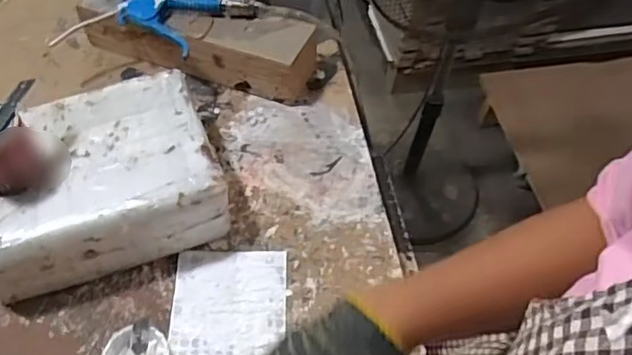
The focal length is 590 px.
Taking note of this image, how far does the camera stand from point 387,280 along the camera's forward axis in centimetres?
62.2

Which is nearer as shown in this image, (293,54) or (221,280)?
(221,280)

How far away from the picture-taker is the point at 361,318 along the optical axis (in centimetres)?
39.0

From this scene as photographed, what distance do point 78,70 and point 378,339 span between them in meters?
0.633

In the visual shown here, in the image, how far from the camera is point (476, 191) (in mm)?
1651

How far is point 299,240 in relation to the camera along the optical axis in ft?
2.143

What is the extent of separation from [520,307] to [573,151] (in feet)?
4.304

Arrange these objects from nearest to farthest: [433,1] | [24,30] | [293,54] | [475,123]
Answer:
[293,54] < [24,30] < [433,1] < [475,123]

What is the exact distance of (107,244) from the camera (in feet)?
1.864

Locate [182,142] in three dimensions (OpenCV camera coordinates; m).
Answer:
(-0.143, -0.037, 0.611)

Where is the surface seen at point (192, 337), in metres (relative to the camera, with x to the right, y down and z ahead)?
(-0.126, 0.163, 0.583)

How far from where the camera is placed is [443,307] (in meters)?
0.394

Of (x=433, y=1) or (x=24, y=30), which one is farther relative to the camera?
(x=433, y=1)

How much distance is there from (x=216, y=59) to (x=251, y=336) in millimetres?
366

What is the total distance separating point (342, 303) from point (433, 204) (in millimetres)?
1239

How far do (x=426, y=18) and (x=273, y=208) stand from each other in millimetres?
1144

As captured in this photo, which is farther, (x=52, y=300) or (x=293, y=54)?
(x=293, y=54)

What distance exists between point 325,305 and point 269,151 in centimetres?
21.4

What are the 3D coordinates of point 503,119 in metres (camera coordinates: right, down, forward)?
(0.521, -0.167, 1.815)

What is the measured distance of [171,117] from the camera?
63.3 centimetres

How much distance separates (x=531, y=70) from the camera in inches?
72.82

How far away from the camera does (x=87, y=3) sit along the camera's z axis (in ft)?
2.620

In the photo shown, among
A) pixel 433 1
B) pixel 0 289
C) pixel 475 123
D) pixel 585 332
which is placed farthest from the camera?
pixel 475 123
